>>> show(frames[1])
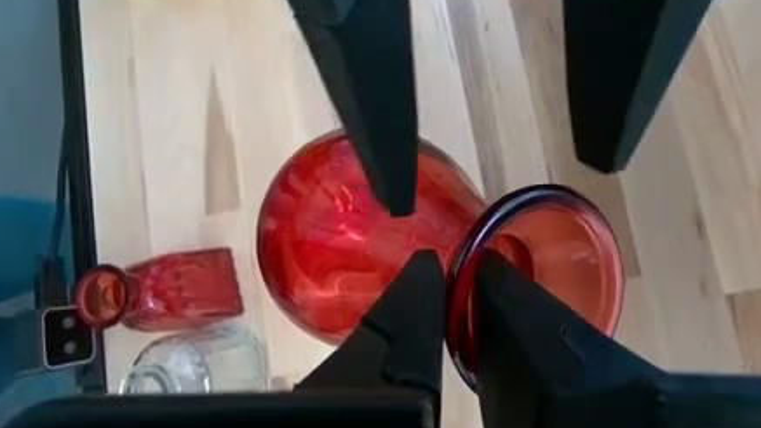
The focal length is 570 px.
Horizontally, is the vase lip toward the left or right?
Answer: right
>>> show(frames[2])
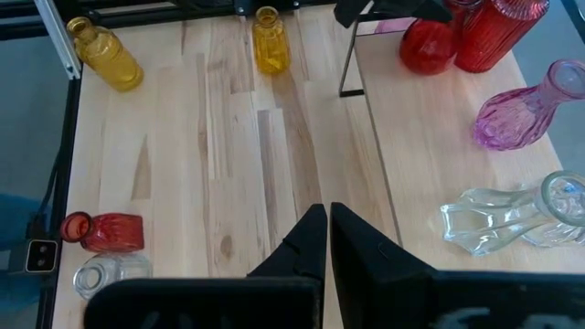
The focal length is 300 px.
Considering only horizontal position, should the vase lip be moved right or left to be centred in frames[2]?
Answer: left
